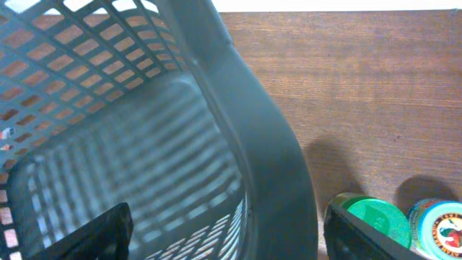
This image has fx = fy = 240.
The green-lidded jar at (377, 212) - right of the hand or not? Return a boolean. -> True
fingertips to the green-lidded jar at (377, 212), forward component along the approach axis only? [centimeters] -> 10.9
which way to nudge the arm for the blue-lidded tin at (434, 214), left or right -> right
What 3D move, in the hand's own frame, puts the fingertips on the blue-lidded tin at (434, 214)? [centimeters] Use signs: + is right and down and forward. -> [23.7, 13.0, 13.4]
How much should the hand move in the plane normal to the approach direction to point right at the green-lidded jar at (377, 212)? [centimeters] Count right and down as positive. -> [15.1, 10.4]
